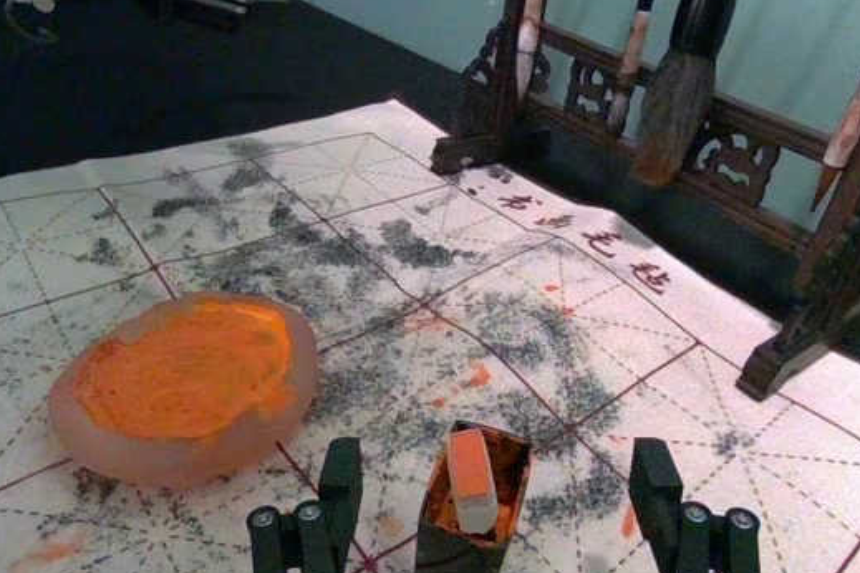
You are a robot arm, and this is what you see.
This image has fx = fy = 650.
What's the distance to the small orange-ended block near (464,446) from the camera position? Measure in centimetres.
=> 16.8 cm
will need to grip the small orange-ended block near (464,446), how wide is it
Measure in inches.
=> 0.4 in
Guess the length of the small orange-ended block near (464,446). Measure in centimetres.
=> 2.7 cm
